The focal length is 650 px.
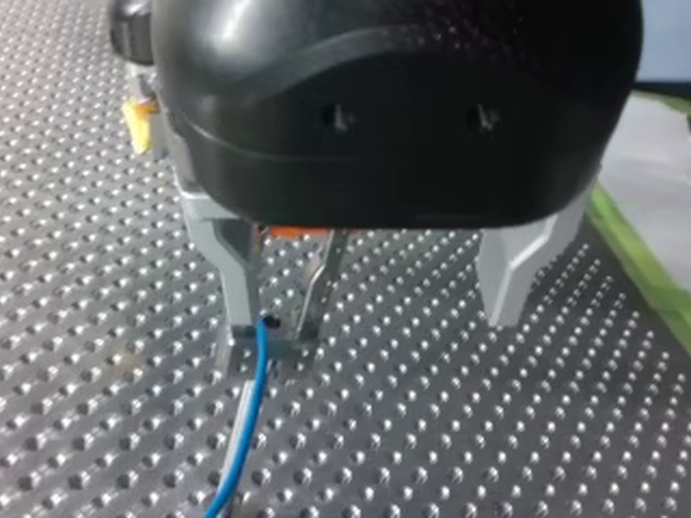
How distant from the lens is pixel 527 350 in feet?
1.39

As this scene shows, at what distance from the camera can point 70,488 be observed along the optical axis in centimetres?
27.5

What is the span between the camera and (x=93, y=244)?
0.40 metres

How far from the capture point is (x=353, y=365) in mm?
373

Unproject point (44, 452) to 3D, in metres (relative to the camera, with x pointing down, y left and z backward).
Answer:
(0.086, 0.133, -0.285)

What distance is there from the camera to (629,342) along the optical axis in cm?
46.0

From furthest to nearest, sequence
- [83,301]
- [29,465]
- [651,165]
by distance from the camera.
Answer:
[651,165] > [83,301] > [29,465]

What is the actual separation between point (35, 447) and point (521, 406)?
25.9 centimetres

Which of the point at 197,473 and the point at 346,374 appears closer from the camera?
the point at 197,473

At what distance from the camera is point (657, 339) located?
18.50 inches

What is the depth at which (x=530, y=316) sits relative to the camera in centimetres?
45.4

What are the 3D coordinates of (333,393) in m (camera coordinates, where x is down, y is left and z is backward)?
(0.073, 0.006, -0.353)

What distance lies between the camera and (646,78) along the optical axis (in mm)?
963

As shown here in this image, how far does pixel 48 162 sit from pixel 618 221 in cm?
47.4

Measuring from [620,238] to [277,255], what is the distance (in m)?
0.31

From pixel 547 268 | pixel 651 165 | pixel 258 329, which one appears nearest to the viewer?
pixel 258 329

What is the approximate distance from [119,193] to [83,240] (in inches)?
2.26

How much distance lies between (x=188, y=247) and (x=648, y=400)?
307 millimetres

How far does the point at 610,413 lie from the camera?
0.40m

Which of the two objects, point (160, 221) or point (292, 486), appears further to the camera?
point (160, 221)

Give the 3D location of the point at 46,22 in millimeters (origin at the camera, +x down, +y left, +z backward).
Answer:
(-224, 284, -623)

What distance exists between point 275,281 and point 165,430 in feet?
0.44

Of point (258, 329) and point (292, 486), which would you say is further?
point (292, 486)
